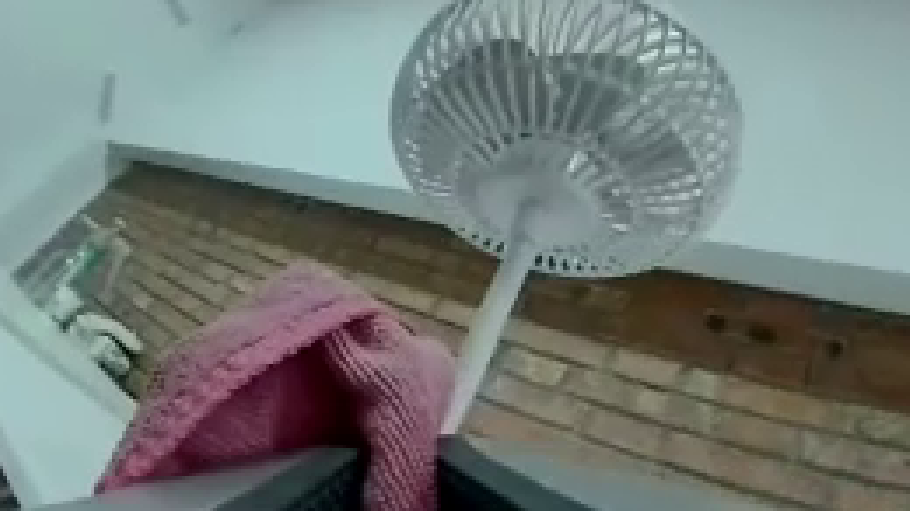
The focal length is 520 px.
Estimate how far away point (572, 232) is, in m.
0.187
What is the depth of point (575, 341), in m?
0.862
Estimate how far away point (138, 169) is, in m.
2.185
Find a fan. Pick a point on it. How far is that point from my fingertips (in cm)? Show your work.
Where the fingertips would meet: at (362, 433), depth ≈ 10.7 cm
Fan: at (568, 127), depth ≈ 17.4 cm
Ahead = object depth - fingertip depth = 17.4 - 10.7 = 6.7 cm
Right of the fingertips ≈ 6.6 cm
Down from the fingertips ≈ -7.3 cm
Total distance = sqrt(ahead^2 + right^2 + down^2) = sqrt(6.7^2 + 6.6^2 + (-7.3)^2) = 11.9 cm
